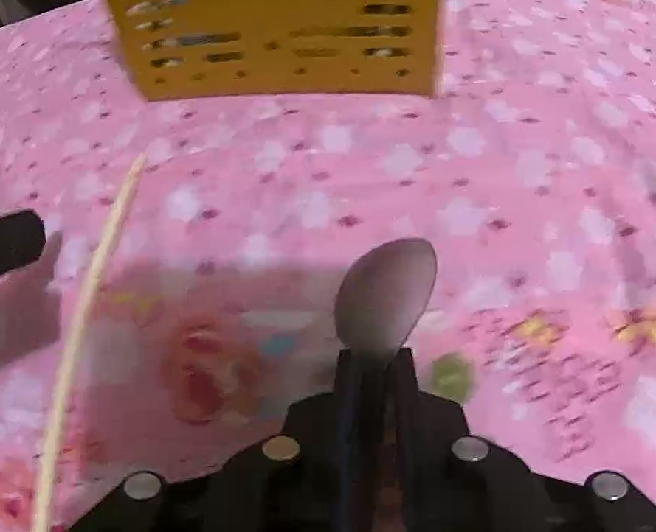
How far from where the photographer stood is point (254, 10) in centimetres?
16.6

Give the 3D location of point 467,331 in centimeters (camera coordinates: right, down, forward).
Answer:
(4.1, 2.0, 13.1)

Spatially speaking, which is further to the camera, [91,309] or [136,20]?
[136,20]

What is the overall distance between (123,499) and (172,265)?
9.8 cm

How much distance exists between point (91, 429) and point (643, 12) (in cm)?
39.5

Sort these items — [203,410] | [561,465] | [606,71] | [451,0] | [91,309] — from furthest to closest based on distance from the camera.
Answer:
[451,0]
[606,71]
[91,309]
[203,410]
[561,465]

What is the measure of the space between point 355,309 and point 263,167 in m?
0.080

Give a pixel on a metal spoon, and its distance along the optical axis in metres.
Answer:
(387, 295), 0.120 metres

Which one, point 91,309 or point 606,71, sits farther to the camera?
point 606,71

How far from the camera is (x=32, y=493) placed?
0.375 feet

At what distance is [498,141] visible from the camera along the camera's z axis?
0.558ft

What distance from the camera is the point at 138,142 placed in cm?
19.3

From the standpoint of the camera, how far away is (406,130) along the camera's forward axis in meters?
0.178

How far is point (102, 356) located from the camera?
0.455 ft

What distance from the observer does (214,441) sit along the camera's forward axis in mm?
121

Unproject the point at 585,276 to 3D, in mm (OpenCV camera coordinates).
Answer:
(85, 4, 135)

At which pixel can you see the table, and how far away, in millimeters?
(630, 173), 155 millimeters

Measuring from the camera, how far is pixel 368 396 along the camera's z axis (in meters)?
0.117

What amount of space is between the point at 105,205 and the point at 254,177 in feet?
0.215
